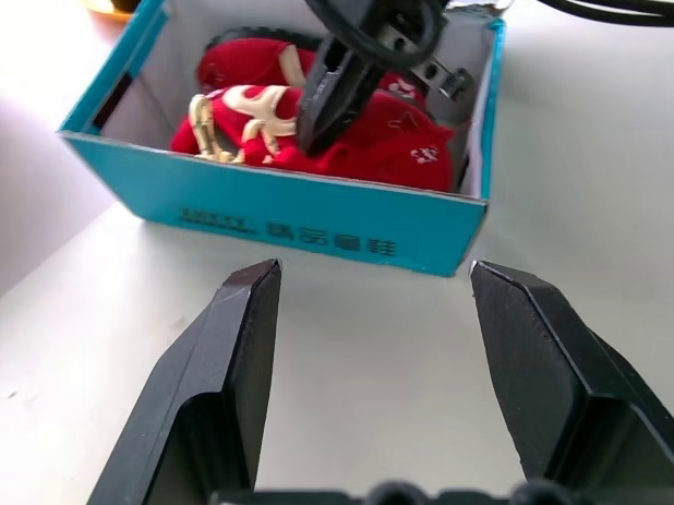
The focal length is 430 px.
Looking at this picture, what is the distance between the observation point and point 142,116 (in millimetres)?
262

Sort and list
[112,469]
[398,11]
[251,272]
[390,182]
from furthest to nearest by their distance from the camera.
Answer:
1. [390,182]
2. [398,11]
3. [251,272]
4. [112,469]

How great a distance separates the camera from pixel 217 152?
248mm

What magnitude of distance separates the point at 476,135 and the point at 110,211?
0.239 metres

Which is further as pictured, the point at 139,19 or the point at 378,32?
the point at 139,19

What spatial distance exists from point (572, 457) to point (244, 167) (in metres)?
0.177

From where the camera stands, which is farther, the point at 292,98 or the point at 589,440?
the point at 292,98

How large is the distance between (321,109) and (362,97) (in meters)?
0.020

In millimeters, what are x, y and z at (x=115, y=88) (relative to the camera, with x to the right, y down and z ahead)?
(-123, -91, 237)

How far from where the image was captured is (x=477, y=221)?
7.74 inches

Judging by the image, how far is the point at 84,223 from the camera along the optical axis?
0.949 feet

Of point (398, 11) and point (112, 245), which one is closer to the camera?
point (398, 11)

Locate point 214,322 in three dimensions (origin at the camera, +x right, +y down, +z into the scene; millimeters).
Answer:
(-20, 12, 71)

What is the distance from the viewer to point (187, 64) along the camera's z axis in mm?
283

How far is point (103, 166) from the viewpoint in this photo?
229mm

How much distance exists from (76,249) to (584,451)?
301mm

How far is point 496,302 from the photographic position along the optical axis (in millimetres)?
90

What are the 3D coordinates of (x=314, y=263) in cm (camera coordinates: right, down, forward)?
(-1.3, 0.7, 25.6)

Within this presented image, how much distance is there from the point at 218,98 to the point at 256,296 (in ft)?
0.669

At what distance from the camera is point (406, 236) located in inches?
8.70

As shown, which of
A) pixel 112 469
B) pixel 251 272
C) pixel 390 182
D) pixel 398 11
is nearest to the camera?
pixel 112 469

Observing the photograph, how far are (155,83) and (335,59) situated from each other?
13.0cm

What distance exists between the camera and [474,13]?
242mm
